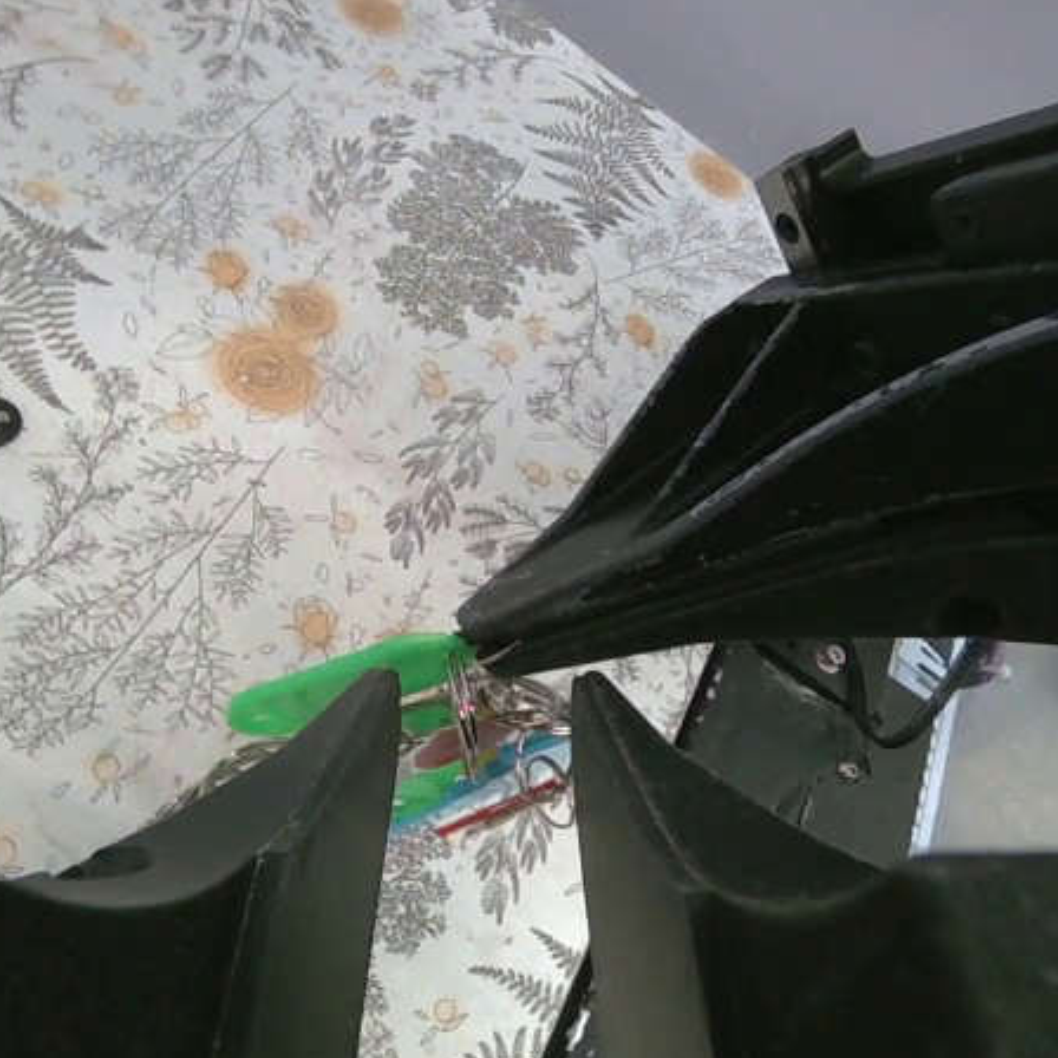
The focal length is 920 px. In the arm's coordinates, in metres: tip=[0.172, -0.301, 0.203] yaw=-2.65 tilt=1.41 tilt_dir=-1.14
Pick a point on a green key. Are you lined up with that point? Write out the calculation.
Green key: pixel (277, 707)
Going straight down, the gripper lands at: (422, 738)
Error right in the picture ~ -0.025 m
Error up in the picture ~ 0.004 m
Picture right, in the arm's axes = (cos(yaw), sin(yaw)) = (cos(-2.65), sin(-2.65)) = (-0.882, -0.472)
Picture up, in the arm's axes = (-sin(yaw), cos(yaw)) = (0.472, -0.882)
Move = error right * picture right + error up * picture up = -0.025 * (-0.882, -0.472) + 0.004 * (0.472, -0.882) = (0.024, 0.008) m
Target = tip + move = (0.172, -0.301) + (0.024, 0.008) = (0.196, -0.293) m
Length of the move = sqrt(0.024**2 + 0.008**2) = 0.025 m
Lined up (within 0.02 m)? 0.025 >= 0.02, so no
